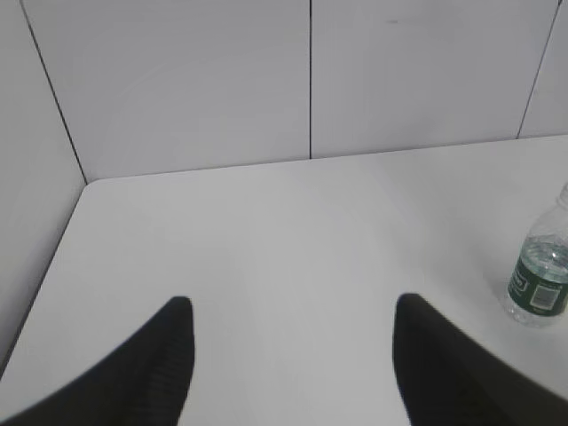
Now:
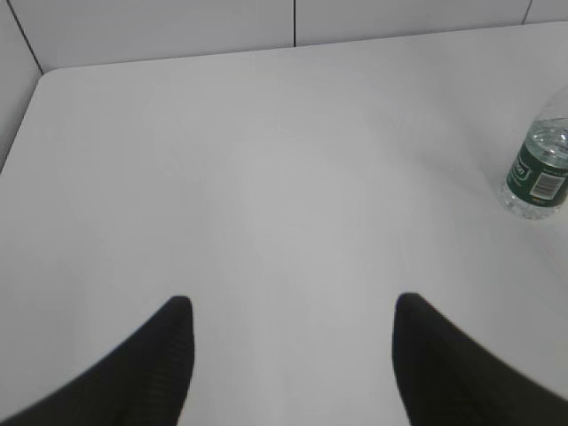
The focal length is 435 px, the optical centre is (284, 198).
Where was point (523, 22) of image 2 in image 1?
[517, 137]
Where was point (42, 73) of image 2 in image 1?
[86, 183]
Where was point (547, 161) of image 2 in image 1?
[541, 274]
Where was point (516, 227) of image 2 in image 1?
[520, 336]
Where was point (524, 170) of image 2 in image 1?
[522, 282]
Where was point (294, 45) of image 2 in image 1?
[310, 158]
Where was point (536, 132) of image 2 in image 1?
[529, 247]
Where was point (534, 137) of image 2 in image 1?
[528, 251]
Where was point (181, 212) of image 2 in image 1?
[206, 315]
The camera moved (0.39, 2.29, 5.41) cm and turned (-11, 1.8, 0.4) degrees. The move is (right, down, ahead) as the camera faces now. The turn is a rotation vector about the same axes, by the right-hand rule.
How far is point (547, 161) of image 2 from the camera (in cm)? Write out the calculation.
Match in image 1: (541, 274)
Lens distortion: small
Corrected for the turn = (541, 274) rotated by (11, -1.8, -0.4) degrees = (520, 187)
Shift in x = 520 - 547 = -27 px
Pixels from centre = 520 - 284 = 236 px
Depth = (focal length × move right - pixels from centre × move ahead) / shift = (435 × 0.39 - 236 × 5.41) / (-27) = (169.65 - 1276.76) / (-27) = -1107.11 / (-27) = 41.0 cm
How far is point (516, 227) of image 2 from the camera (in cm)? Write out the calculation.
Match in image 1: (520, 336)
Lens distortion: small
Corrected for the turn = (520, 336) rotated by (11, -1.8, -0.4) degrees = (494, 245)
Shift in x = 494 - 516 = -22 px
Pixels from centre = 494 - 284 = 210 px
Depth = (focal length × move right - pixels from centre × move ahead) / shift = (435 × 0.39 - 210 × 5.41) / (-22) = (169.65 - 1136.1) / (-22) = -966.45 / (-22) = 43.9 cm
